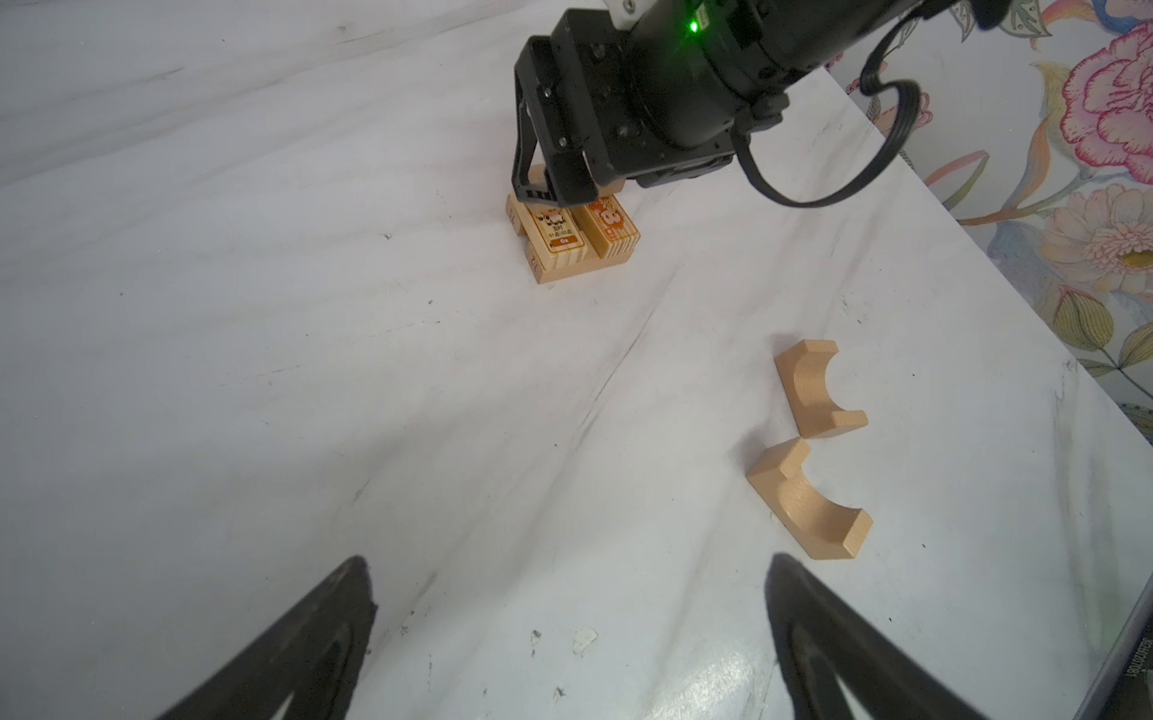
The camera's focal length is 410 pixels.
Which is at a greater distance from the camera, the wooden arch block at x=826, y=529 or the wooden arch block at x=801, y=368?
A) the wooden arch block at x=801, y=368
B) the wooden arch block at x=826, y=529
A
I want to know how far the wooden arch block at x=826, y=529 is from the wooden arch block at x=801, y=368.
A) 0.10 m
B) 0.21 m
A
